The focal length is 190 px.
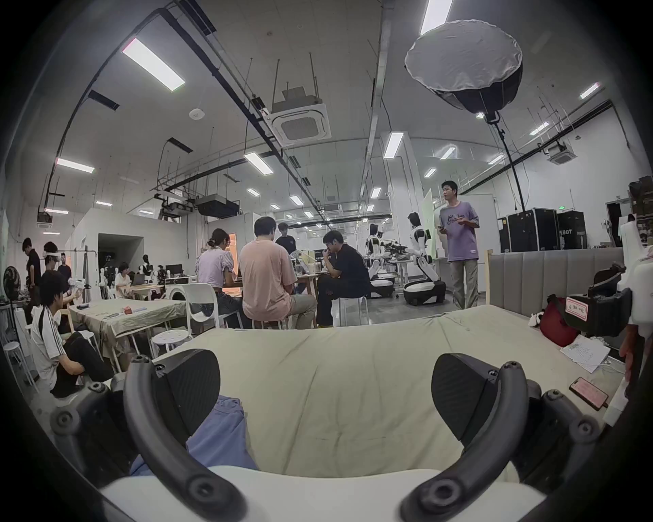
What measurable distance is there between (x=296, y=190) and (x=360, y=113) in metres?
4.12

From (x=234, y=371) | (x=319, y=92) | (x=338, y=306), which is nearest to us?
(x=234, y=371)

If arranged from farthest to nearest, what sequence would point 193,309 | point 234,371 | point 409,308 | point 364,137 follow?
1. point 364,137
2. point 409,308
3. point 193,309
4. point 234,371

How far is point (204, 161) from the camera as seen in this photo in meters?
5.51

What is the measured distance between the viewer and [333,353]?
79.0 centimetres

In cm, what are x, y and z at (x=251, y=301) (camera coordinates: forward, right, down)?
(150.7, -62.0, 33.1)

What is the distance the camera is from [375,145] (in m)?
5.97

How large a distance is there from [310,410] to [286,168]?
5.49 metres

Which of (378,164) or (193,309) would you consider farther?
(378,164)

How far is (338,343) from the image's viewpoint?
904mm

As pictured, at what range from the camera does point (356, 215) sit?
835.2cm

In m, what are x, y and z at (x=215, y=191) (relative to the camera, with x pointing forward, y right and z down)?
(6.449, -4.341, -2.727)

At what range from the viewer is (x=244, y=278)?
60.08 inches

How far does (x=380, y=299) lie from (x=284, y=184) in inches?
238.91

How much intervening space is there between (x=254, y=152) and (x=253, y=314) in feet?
12.01

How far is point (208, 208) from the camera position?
5.96 m

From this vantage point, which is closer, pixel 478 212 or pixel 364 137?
pixel 478 212

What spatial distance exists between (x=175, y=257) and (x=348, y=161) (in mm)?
7541

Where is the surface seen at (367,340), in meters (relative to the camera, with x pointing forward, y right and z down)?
(0.893, 0.202, 0.390)

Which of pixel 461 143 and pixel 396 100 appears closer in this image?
pixel 396 100

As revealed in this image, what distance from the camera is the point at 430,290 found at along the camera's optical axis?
2.75 metres

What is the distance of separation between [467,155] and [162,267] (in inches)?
425.45

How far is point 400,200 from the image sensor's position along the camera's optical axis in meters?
5.71
